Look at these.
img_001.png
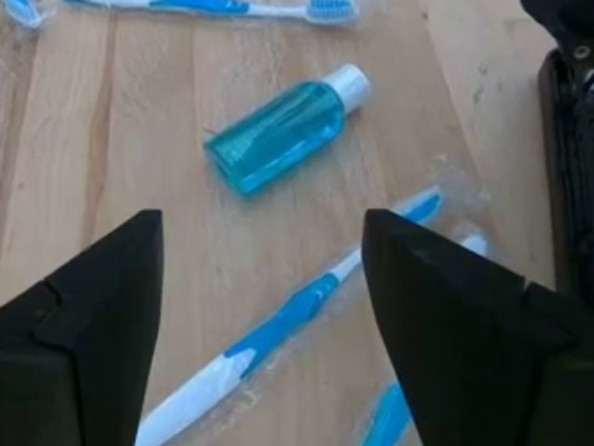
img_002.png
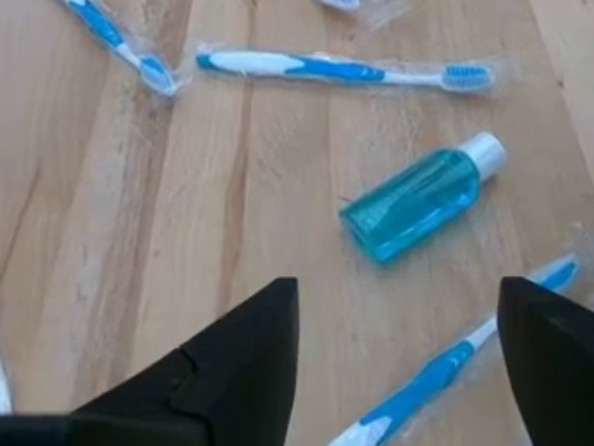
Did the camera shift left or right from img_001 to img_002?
left
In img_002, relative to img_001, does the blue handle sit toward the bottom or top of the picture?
bottom
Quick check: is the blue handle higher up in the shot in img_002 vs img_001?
no
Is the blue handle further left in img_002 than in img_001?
no
